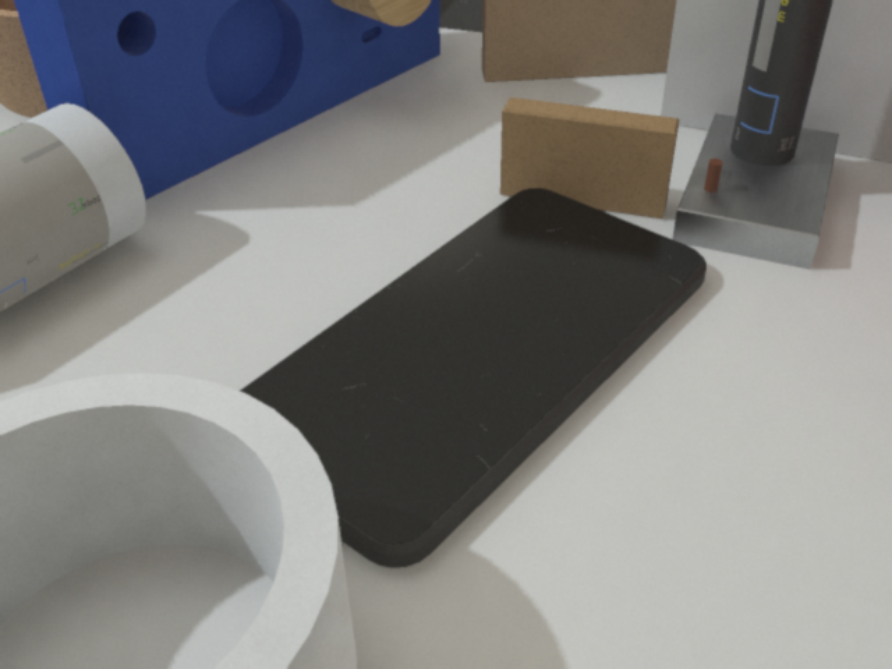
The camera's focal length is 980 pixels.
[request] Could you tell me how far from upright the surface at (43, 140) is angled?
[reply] 73°
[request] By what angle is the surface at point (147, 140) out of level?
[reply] 90°
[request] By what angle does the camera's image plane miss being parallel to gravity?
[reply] 41°
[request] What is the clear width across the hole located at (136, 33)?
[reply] 0.015 m
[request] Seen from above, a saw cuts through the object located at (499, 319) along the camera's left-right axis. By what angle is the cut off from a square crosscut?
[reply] 40°
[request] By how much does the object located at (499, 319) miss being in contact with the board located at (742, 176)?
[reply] 0.008 m
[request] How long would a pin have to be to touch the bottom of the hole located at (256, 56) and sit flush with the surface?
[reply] 0.012 m
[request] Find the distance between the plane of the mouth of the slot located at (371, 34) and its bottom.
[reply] 0.003 m
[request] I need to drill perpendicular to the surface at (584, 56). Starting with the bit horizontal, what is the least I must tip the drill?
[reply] 0°
